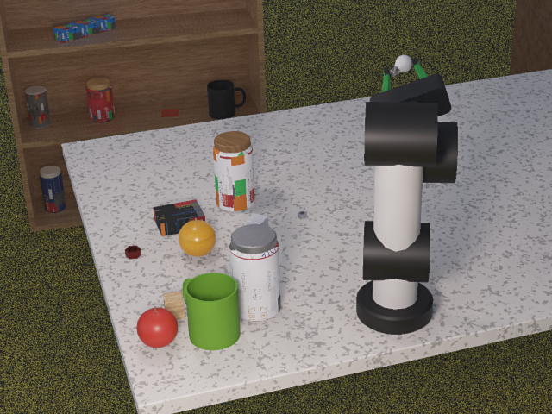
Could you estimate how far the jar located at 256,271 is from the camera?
1.7 m.
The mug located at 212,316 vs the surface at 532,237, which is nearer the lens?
The mug located at 212,316.
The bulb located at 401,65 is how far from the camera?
1.8 m.
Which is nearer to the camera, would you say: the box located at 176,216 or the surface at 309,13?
The box located at 176,216.
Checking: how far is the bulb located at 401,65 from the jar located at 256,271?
0.5 m.
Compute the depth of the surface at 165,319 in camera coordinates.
1.6 m.
